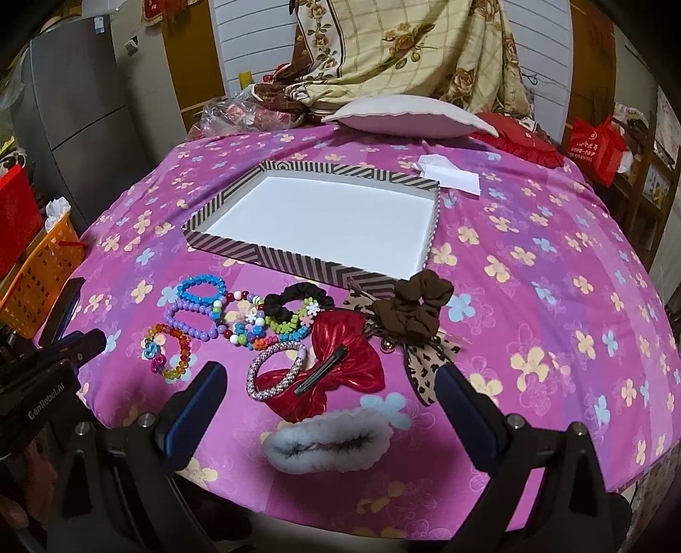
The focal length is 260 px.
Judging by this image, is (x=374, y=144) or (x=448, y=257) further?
(x=374, y=144)

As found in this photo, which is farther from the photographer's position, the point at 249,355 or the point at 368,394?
the point at 249,355

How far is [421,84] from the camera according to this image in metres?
0.656

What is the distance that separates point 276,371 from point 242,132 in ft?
3.023

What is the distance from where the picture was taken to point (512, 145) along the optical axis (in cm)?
52.8

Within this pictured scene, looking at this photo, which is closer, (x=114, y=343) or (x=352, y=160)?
(x=114, y=343)

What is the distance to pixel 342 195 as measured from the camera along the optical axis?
40.2 centimetres

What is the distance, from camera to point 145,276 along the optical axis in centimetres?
32.8

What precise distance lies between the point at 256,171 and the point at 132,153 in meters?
1.270

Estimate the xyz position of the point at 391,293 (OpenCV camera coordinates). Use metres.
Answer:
(0.060, 0.003, 0.248)

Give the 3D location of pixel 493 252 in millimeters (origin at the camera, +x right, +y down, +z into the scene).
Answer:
(220, -52, 298)

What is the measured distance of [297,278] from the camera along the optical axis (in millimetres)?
296

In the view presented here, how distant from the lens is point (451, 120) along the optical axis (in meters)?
0.464

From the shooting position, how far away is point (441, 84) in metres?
0.707

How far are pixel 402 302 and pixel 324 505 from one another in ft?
0.553

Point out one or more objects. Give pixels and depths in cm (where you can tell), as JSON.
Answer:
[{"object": "red bow clip", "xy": [340, 369], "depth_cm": 20.2}, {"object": "black scrunchie", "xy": [298, 300]}, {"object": "bare white floor", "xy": [323, 217], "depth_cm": 36.9}, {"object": "draped floral blanket", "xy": [404, 47]}, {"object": "grey fluffy band", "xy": [323, 444]}, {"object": "red bag", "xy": [596, 144]}]

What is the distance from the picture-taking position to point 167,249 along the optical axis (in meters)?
0.365

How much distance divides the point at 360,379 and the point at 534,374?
0.177 m
